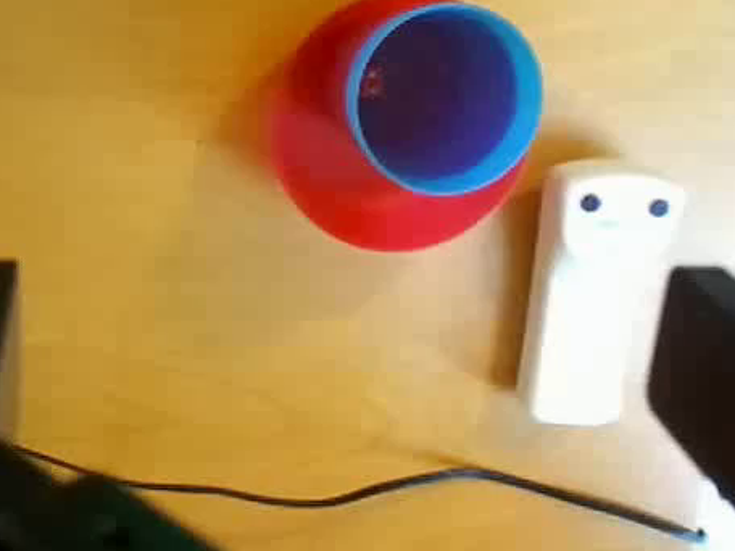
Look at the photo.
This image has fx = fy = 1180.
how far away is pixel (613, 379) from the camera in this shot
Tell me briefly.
Estimated at 63.6 centimetres.
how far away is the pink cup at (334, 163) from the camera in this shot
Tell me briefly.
Estimated at 51.6 centimetres.
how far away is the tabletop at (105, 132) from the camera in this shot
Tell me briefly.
Estimated at 55.1 centimetres.
